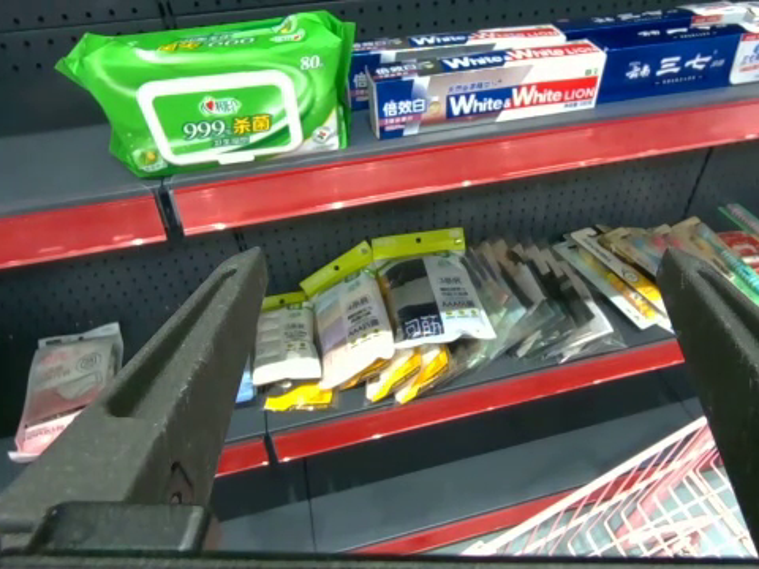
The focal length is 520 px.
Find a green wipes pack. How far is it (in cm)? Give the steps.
Position in the image: (207, 87)
Opposite edges: (102, 107), (346, 83)
Span in pixels = sqrt((346 - 102)**2 + (107 - 83)**2) = 245 px
Physical span ~ 18.5 cm
Depth = focal length * physical span / span in pixels = 520 * 18.5 / 245 = 39.3 cm
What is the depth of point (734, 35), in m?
0.511
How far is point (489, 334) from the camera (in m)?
0.720
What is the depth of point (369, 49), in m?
0.508
